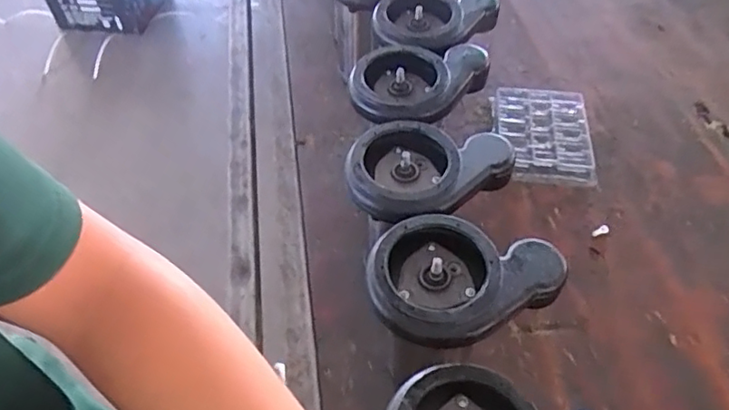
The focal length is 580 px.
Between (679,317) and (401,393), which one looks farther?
(679,317)

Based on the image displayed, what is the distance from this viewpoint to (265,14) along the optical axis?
1.096 meters

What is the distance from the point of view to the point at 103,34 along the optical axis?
2300 millimetres

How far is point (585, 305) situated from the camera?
2.295 feet

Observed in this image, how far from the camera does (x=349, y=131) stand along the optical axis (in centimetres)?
85.5

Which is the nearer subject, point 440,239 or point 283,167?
point 440,239

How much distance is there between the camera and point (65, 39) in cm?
241.0

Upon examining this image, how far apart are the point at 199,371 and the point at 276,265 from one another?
42.0 cm

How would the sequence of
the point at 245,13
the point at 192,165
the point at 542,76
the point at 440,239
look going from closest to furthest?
the point at 440,239 → the point at 542,76 → the point at 245,13 → the point at 192,165

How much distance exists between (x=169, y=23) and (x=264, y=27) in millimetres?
1537

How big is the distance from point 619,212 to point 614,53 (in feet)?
1.062

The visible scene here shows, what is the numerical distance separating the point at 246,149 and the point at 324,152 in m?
0.114

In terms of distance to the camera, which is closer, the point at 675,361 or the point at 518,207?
the point at 675,361

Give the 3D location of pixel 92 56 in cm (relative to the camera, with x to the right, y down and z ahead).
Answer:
(-110.3, -60.2, 234.6)

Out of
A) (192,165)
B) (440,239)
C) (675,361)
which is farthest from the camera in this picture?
(192,165)

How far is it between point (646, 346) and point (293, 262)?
16.74 inches

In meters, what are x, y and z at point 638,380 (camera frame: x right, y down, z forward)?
(0.303, 0.194, 0.637)

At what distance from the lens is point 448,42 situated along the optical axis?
704 mm

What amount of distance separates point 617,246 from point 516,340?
7.63 inches

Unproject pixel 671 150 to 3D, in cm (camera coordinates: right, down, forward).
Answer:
(46.1, -8.2, 86.6)

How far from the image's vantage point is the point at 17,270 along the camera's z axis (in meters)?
0.256

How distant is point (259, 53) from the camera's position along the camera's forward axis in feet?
3.437

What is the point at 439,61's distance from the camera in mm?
673
